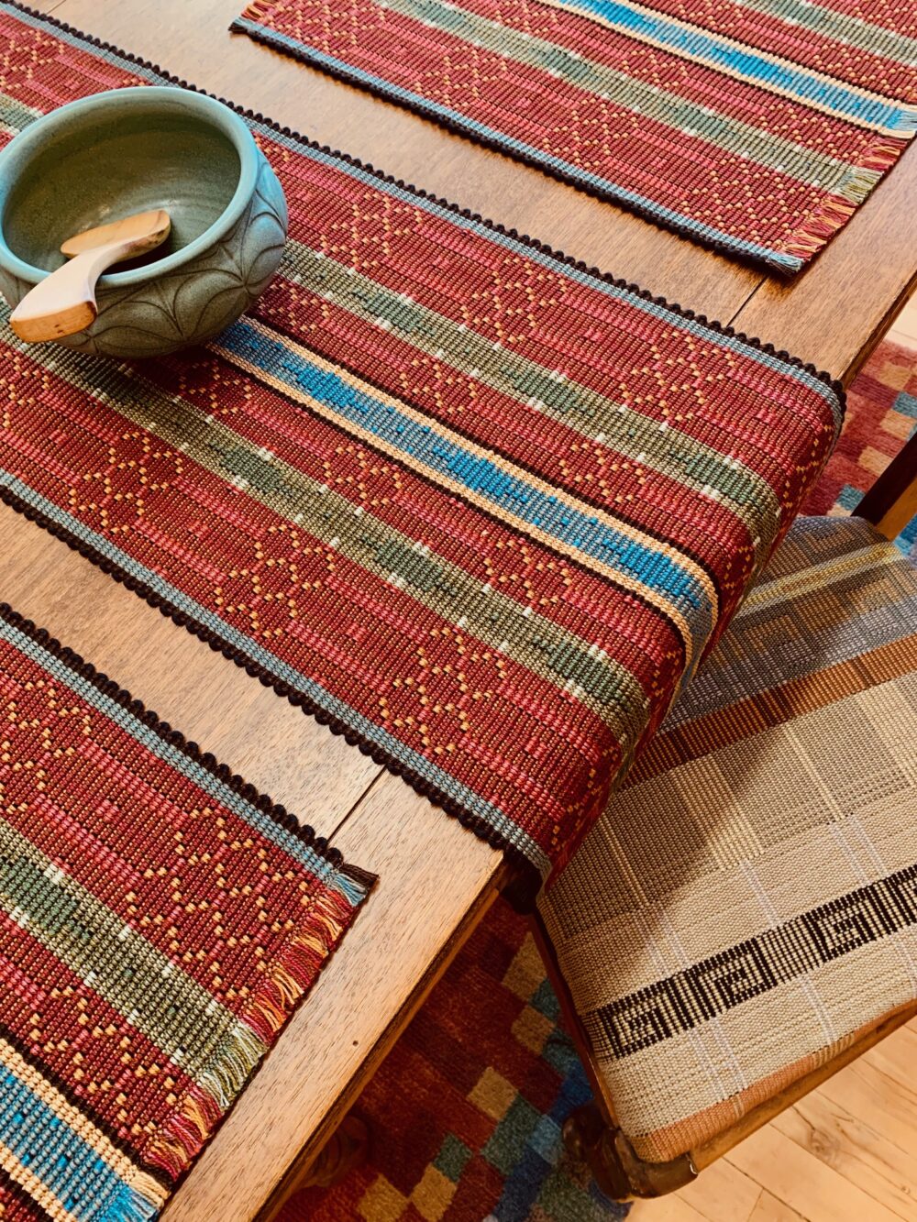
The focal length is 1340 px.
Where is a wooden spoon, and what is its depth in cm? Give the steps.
Position in the image: (82, 275)
Opposite edges: (18, 336), (161, 208)
Span in the image = sqrt((161 - 18)^2 + (336 - 208)^2) = 192 px
True span: about 13.0 cm
Distance = focal length * true span / span in the image = 1340 * 13.0 / 192 = 90.7 cm
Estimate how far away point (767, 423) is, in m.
1.017
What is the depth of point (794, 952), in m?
1.169
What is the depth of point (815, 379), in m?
1.034
